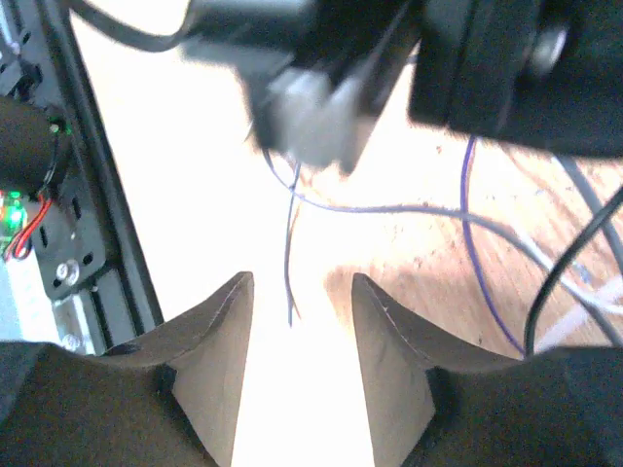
> Does the point at column 264, row 348 sit beyond the 0.1 m mark from the camera?
Yep
> Which one is deeper in the image, the point at column 120, row 271 or the point at column 379, row 424?
point at column 120, row 271
> Please tell me the depth of the point at column 155, row 265 as seen from the camera. [metres] A rough figure will do.
0.23
